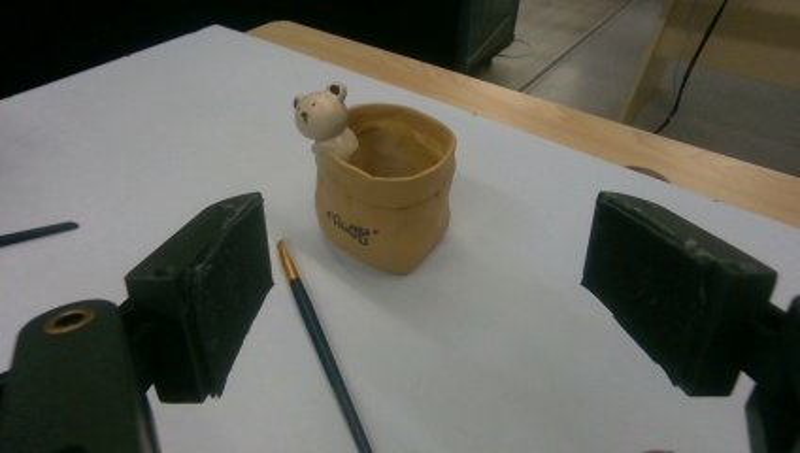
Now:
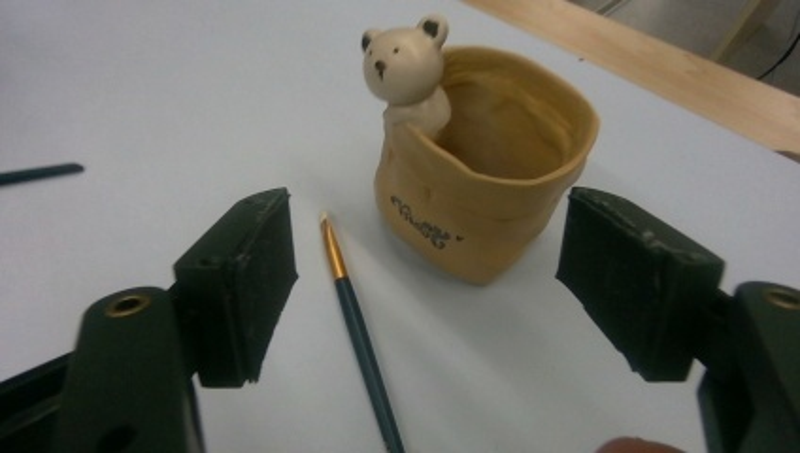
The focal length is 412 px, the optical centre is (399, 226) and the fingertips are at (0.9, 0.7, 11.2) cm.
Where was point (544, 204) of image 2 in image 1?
[427, 194]
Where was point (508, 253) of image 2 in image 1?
[416, 241]
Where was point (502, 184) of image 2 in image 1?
[392, 181]
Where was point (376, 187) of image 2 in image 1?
[316, 210]
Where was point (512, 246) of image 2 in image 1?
[416, 233]
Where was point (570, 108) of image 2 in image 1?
[441, 135]
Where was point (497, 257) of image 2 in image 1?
[409, 245]
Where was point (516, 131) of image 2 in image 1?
[413, 158]
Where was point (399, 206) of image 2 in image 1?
[332, 218]
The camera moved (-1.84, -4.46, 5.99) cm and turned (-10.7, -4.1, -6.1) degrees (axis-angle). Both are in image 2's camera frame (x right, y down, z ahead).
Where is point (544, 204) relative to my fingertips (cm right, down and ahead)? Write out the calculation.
Same point in image 1: (427, 194)
Lens distortion: small
Corrected for the turn = (427, 194) rotated by (10.7, 4.1, 6.1) degrees = (466, 119)
Parallax in y = 119 - 204 = -85 px
Pixels from centre = 119 - 226 = -107 px
Depth = (focal length * move down - pixels from centre * move ahead) / parallax = (412 * (-4.46) - (-107) * 5.99) / (-85) = (-1837.52 - (-640.93)) / (-85) = -1196.59 / (-85) = 14.1 cm
Right of the camera = (x - centre x) * depth / focal length = (544 - 399) * 14.1 / 412 = 5.0 cm
Down from the camera = (y - centre y) * depth / focal length = (204 - 226) * 14.1 / 412 = -0.8 cm
Offset = (right, down, depth) - fingertips = (5.0, -0.8, 14.1) - (0.9, 0.7, 11.2) = (4.1, -1.5, 2.9) cm
Would closing now pinch that exact spot? no
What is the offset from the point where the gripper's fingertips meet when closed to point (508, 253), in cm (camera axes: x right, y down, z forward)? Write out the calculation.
Same point in image 1: (416, 241)
Lens distortion: small
Corrected for the turn = (416, 241) rotated by (10.7, 4.1, 6.1) degrees = (448, 167)
Parallax in y = 167 - 253 = -86 px
Pixels from centre = 167 - 226 = -59 px
Depth = (focal length * move down - pixels from centre * move ahead) / parallax = (412 * (-4.46) - (-59) * 5.99) / (-86) = (-1837.52 - (-353.41)) / (-86) = -1484.11 / (-86) = 17.3 cm
Right of the camera = (x - centre x) * depth / focal length = (508 - 399) * 17.3 / 412 = 4.6 cm
Down from the camera = (y - centre y) * depth / focal length = (253 - 226) * 17.3 / 412 = 1.1 cm
Offset = (right, down, depth) - fingertips = (4.6, 1.1, 17.3) - (0.9, 0.7, 11.2) = (3.7, 0.4, 6.1) cm
Would closing now pinch that exact spot? no
